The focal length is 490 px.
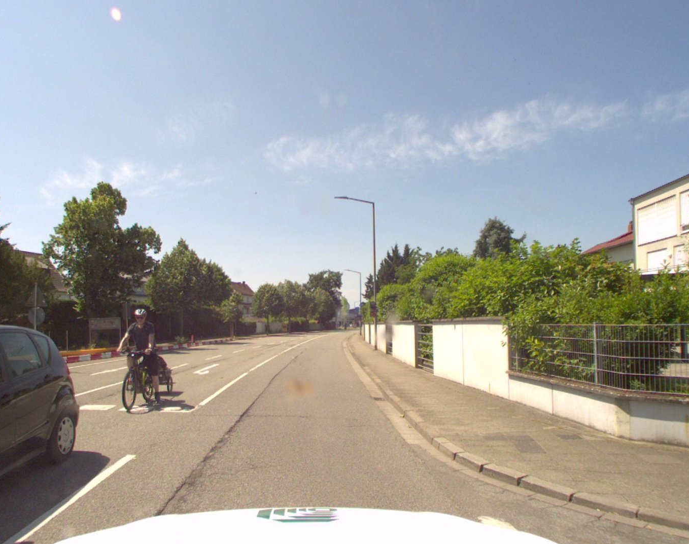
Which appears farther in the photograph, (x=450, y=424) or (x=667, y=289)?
(x=450, y=424)

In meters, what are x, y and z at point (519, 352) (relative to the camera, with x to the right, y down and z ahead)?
(3.13, 1.48, 9.29)

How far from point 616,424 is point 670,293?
6.18ft

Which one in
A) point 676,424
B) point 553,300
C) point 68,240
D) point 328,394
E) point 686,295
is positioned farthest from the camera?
point 68,240

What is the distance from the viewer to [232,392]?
36.4 feet

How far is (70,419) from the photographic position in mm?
5323

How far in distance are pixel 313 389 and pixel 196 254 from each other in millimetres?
34161

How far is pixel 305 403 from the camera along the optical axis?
9639 mm

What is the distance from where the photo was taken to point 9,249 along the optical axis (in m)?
28.1

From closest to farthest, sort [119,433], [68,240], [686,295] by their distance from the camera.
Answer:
[119,433] → [686,295] → [68,240]

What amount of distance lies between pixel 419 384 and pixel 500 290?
323 cm

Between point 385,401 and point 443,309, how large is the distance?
12.8ft

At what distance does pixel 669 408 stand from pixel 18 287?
31.4 m

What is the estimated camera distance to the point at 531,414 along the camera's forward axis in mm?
8043

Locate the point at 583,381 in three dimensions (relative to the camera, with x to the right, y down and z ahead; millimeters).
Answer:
(3383, 1572, 7370)

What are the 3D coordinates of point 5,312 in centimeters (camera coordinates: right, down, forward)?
(-2019, 231, 2708)

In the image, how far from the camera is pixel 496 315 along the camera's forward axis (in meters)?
9.79

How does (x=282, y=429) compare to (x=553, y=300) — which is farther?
(x=553, y=300)

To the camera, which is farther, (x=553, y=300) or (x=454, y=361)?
(x=454, y=361)

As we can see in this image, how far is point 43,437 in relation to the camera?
4.66 m

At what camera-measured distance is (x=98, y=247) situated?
98.0 ft

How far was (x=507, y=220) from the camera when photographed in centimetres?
5586

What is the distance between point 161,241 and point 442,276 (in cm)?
2396
